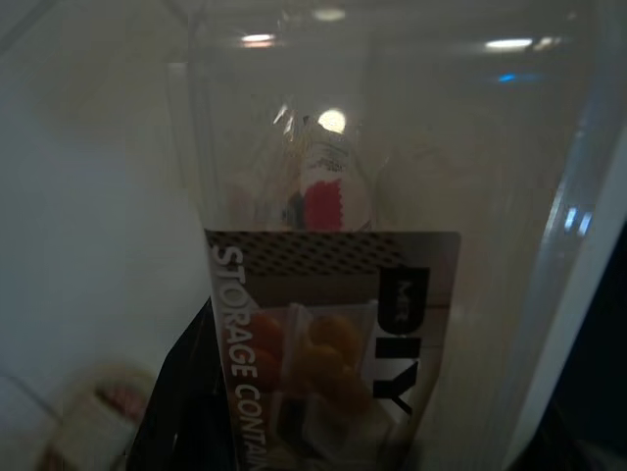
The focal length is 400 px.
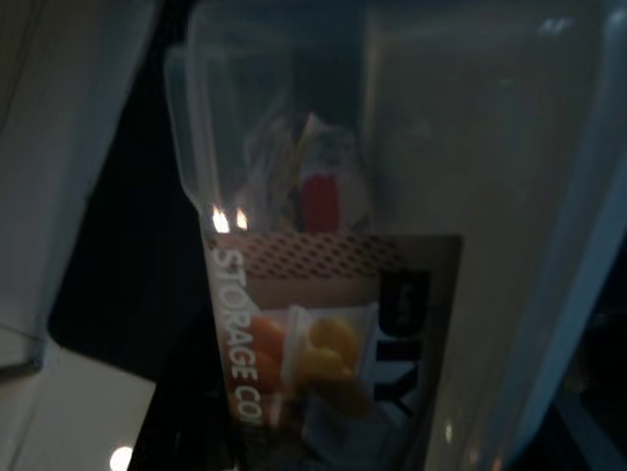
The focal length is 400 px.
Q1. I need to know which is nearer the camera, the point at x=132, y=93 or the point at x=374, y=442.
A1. the point at x=374, y=442

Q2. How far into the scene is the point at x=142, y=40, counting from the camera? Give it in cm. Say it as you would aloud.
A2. forty-five centimetres

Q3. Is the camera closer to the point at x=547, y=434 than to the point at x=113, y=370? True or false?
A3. true

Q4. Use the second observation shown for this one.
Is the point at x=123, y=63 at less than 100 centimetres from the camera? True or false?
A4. true

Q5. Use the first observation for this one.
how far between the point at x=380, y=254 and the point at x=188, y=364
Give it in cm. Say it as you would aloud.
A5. four centimetres

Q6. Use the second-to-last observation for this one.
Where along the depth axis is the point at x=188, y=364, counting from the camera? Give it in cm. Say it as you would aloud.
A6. seven centimetres

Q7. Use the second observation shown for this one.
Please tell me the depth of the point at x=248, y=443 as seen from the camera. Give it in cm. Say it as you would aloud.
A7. six centimetres

